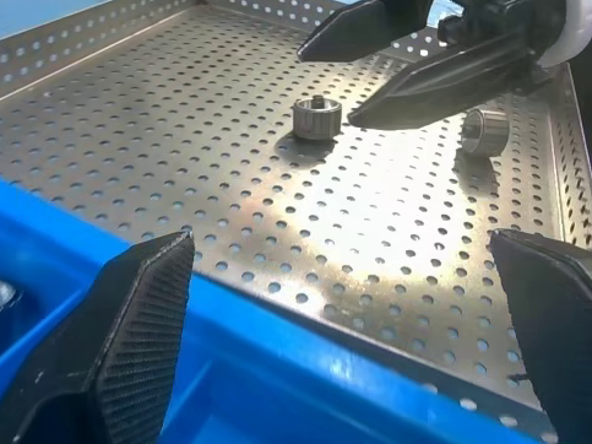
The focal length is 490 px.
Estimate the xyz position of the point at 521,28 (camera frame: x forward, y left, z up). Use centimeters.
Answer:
(20.1, -9.6, 8.2)

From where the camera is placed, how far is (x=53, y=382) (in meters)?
0.061

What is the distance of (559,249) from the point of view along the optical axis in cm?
8.5

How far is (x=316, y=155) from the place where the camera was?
33.4cm

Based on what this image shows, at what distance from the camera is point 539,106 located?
437mm

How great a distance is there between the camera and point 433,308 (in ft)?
0.774

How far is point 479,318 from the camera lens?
9.27 inches

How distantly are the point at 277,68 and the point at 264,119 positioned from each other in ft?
0.311

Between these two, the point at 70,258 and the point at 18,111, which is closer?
the point at 70,258

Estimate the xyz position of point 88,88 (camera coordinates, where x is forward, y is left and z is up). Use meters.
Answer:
(0.361, 0.158, 0.102)

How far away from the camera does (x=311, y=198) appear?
29.7cm

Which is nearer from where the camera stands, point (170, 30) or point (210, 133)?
point (210, 133)

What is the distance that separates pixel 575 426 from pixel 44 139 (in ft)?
1.049

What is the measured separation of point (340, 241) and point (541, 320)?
0.184 metres

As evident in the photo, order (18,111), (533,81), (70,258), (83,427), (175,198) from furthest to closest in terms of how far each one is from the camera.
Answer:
(18,111), (175,198), (533,81), (70,258), (83,427)

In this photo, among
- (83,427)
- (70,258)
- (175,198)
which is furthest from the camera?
(175,198)

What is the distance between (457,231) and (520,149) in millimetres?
133

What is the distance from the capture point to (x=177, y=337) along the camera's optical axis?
93mm

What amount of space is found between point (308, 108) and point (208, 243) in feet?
0.449

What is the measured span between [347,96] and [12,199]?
0.950 feet

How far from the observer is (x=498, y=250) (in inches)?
4.05

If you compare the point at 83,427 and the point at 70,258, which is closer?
the point at 83,427

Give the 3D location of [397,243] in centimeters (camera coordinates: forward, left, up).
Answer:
(27.2, -5.7, -1.2)
